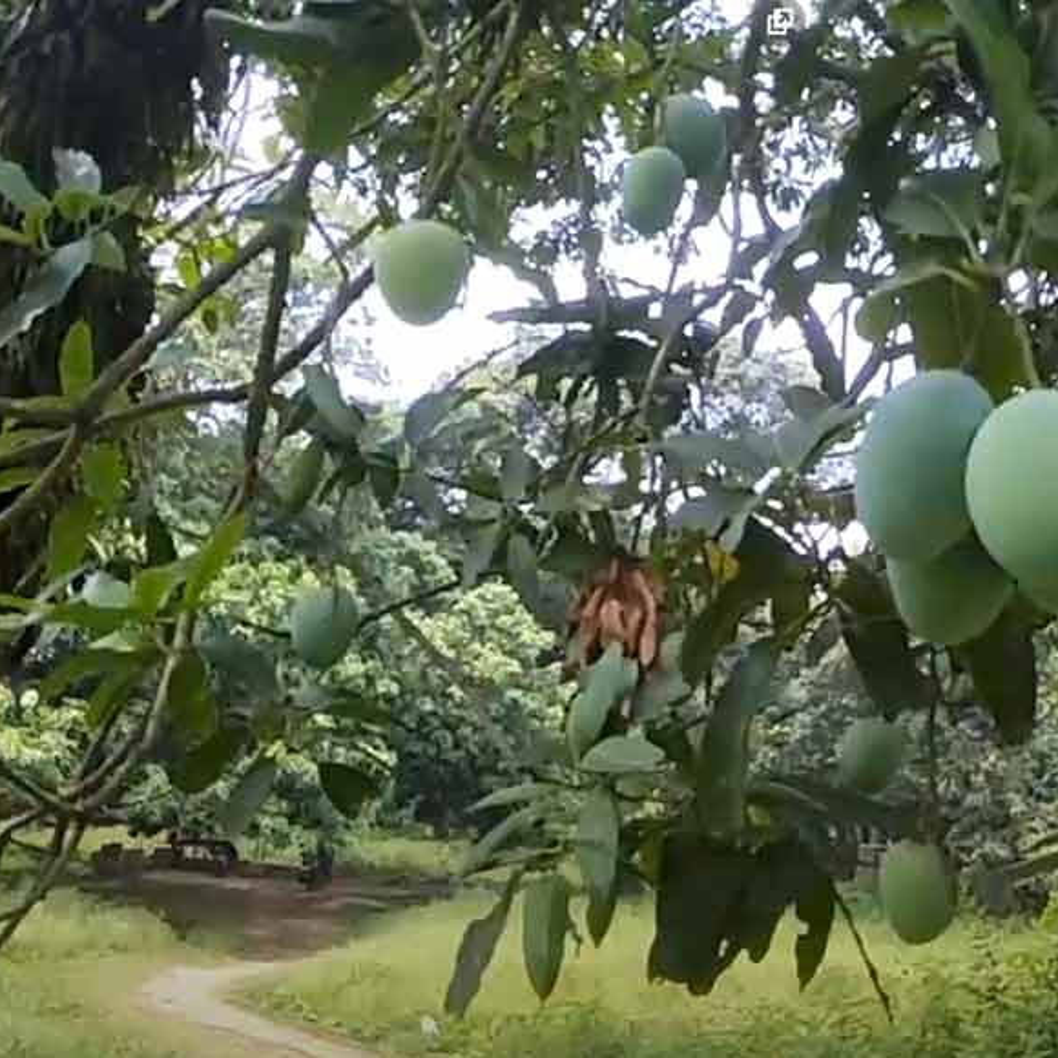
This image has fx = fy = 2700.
Q: Could you estimate how far the green leaf @ (732, 739) is from the camera (feet)?
A: 6.4
Q: Any idea how far the large green mango @ (1051, 497) is from the green leaf @ (732, 739) (feet)?
A: 2.4
